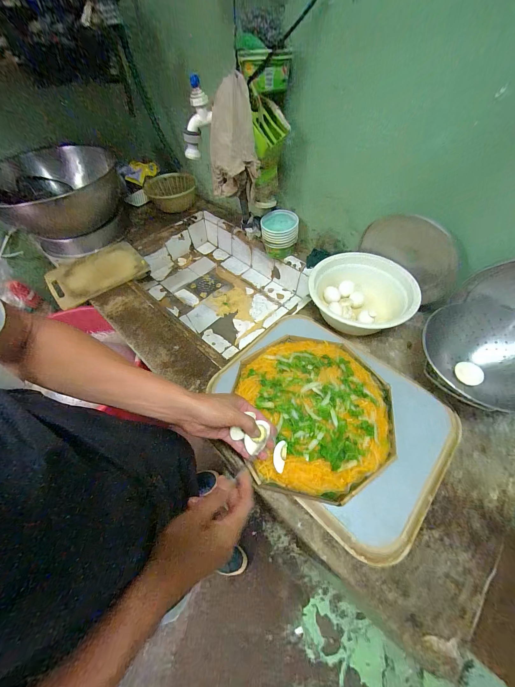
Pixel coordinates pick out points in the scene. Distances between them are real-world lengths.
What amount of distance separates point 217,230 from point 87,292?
0.507 metres

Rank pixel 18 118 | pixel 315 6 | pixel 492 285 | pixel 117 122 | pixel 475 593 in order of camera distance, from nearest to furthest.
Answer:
pixel 475 593 → pixel 315 6 → pixel 492 285 → pixel 18 118 → pixel 117 122

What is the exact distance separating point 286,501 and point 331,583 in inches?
32.03

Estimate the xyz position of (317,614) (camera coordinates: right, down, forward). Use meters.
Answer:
(0.212, 0.958, 0.884)

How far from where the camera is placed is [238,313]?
833mm

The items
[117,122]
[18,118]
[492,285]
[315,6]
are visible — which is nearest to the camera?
[315,6]

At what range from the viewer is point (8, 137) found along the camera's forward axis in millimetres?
727

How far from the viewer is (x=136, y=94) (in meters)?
0.759

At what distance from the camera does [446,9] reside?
36.7cm

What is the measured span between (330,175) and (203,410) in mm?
732

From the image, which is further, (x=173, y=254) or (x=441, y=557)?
(x=173, y=254)

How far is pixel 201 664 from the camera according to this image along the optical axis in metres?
0.835

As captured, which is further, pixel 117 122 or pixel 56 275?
pixel 117 122

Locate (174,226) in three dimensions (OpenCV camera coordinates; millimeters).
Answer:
(-312, -443, 945)

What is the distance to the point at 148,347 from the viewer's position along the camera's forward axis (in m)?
0.630

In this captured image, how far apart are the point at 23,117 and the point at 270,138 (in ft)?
2.310

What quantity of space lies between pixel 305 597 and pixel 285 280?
1.146 metres

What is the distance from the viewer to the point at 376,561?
375 millimetres

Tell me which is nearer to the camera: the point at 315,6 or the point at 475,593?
the point at 475,593

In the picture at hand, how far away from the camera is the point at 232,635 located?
0.871 metres

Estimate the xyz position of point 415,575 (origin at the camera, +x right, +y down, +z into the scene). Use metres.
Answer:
(0.236, 0.346, 0.373)

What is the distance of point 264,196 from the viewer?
27.23 inches

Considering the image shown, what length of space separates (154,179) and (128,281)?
520 mm
